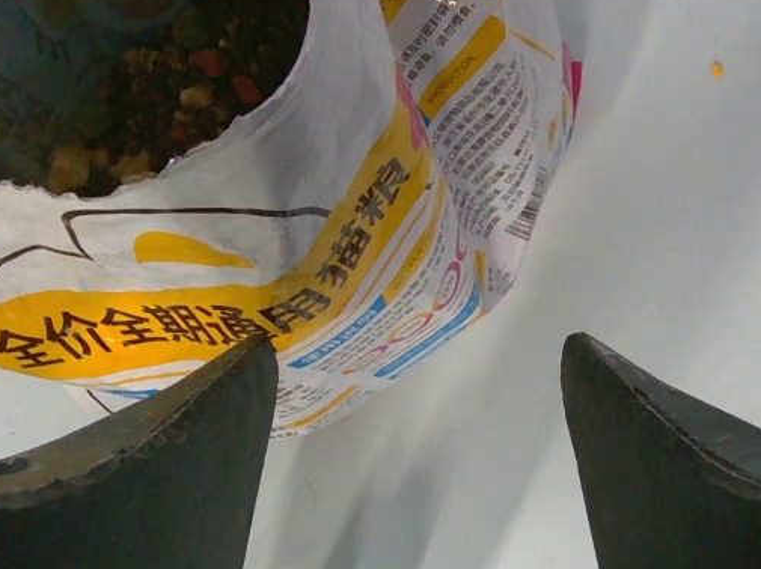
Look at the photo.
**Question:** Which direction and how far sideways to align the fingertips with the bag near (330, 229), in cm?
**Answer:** 1.8 centimeters to the left

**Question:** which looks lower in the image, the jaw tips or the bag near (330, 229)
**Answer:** the jaw tips

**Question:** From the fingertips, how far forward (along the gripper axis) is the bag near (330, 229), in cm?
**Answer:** 1.4 centimeters

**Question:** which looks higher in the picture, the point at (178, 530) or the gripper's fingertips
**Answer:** the gripper's fingertips

